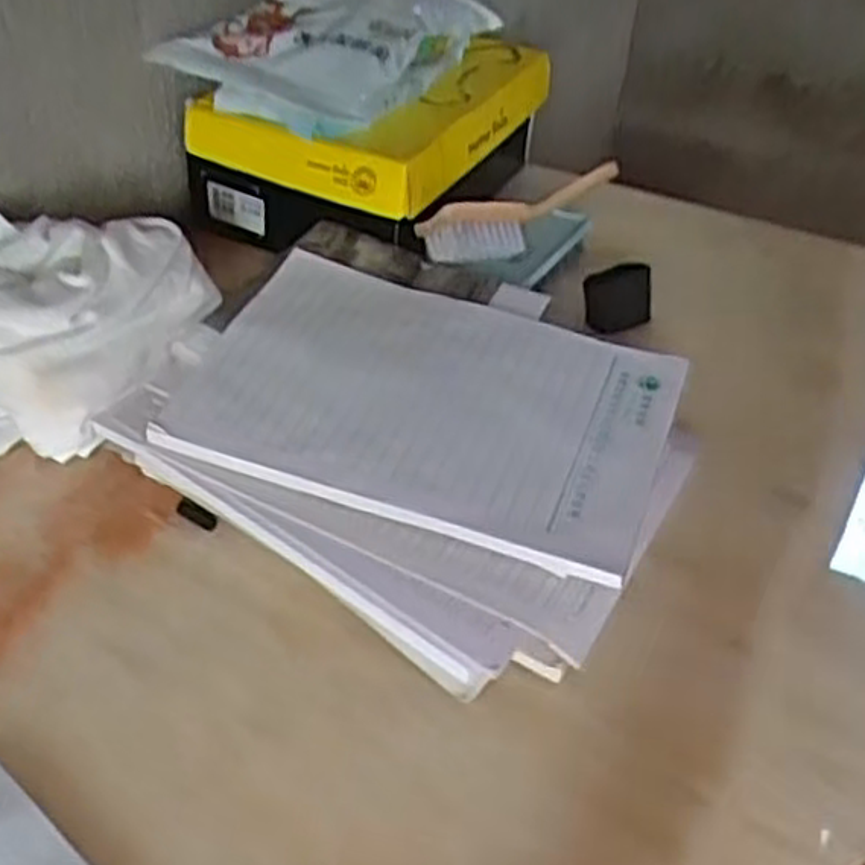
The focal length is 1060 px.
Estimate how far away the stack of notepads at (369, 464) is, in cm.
61.5
